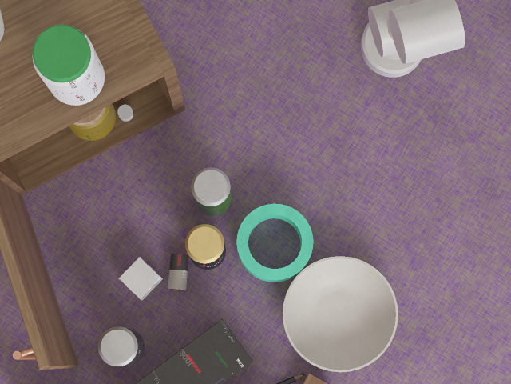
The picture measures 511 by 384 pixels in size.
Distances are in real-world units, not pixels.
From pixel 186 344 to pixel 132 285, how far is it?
119 millimetres

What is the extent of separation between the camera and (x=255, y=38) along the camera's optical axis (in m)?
2.017

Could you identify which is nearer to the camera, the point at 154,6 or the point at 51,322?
the point at 51,322

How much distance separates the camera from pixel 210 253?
6.049 feet

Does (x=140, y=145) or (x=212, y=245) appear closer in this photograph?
(x=212, y=245)

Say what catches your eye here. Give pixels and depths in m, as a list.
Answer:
- bowl (340, 314): 1.965 m
- battery (178, 272): 1.948 m

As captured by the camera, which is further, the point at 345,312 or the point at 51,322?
the point at 345,312

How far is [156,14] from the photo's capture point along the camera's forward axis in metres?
2.020

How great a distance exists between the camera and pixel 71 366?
192.6 centimetres

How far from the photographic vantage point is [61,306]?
77.45 inches

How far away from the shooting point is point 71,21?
1720 mm

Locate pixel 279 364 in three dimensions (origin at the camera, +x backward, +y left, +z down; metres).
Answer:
(-1.959, -0.035, 0.245)

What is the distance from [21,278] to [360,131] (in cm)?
57.7

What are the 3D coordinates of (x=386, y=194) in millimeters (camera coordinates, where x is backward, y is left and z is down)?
(-1990, -189, 3)

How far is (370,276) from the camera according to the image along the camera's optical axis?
1.946m

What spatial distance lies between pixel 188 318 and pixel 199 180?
227mm

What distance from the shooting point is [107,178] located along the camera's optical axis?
1990mm

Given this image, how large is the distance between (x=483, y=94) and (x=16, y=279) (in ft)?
2.458
